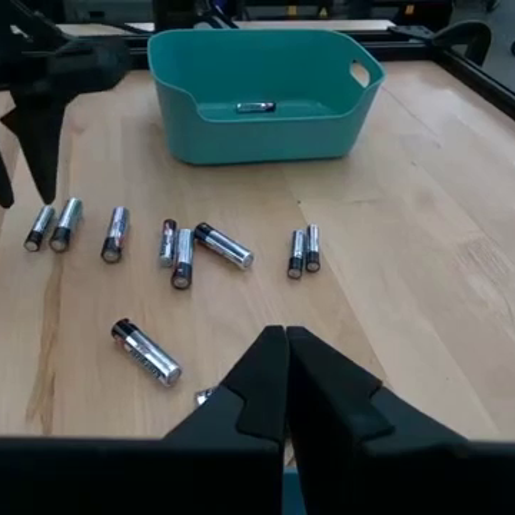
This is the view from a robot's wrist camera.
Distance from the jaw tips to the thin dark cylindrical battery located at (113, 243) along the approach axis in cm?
21.6 cm
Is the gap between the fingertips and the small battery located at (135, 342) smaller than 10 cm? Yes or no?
no
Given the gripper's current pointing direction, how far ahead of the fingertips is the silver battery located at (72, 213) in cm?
24.5 cm
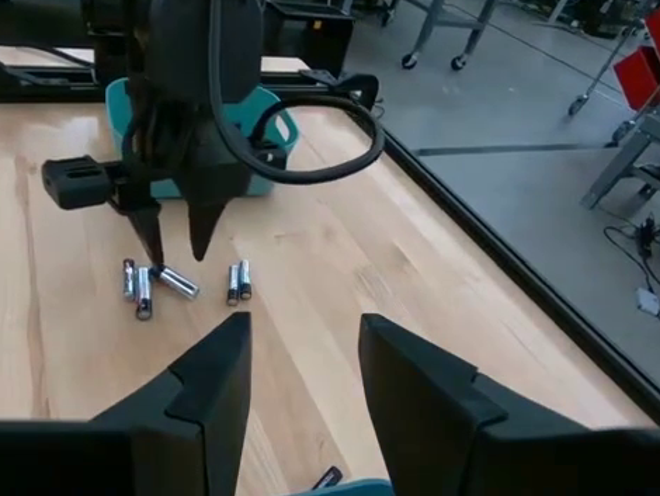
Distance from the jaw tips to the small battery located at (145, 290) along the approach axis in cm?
25.9 cm
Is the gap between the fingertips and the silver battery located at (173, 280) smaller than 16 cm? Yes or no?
no
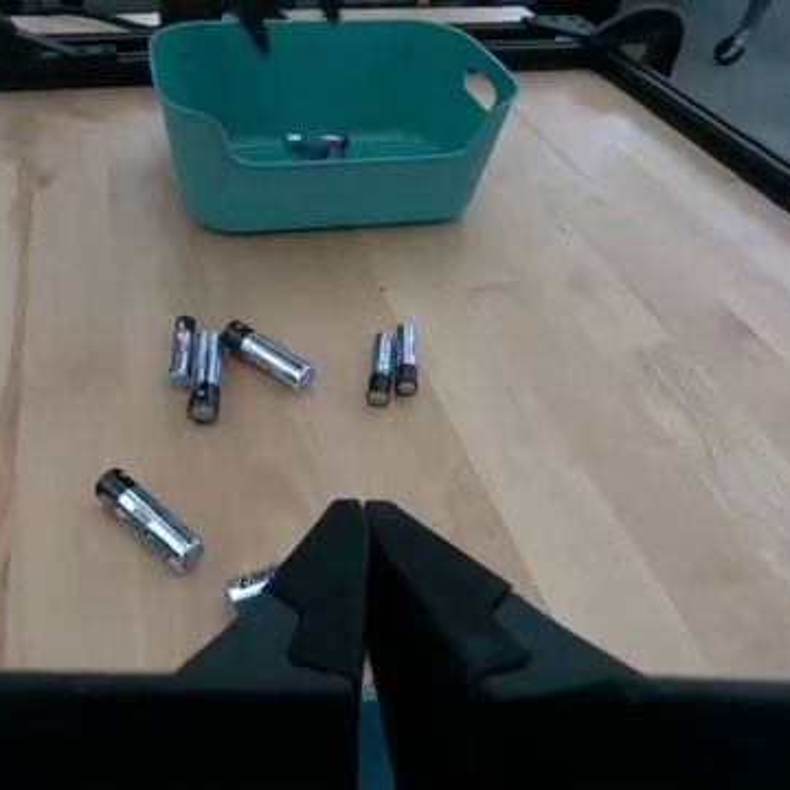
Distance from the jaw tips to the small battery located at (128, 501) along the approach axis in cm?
14.0 cm
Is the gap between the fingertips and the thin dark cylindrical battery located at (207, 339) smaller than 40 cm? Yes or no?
yes
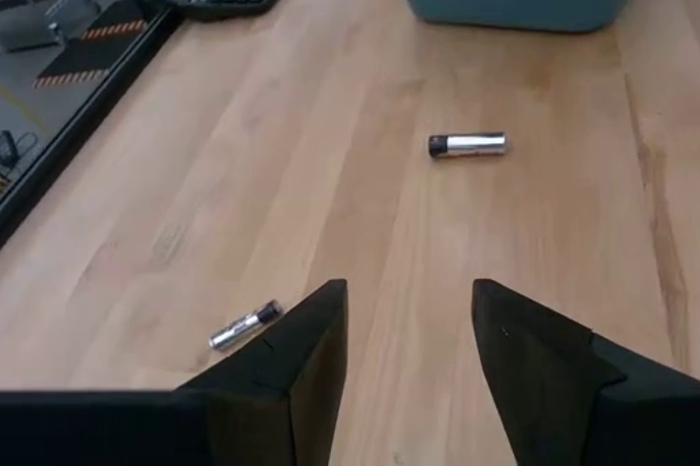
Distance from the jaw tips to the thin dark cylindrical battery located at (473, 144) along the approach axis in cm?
18.8 cm
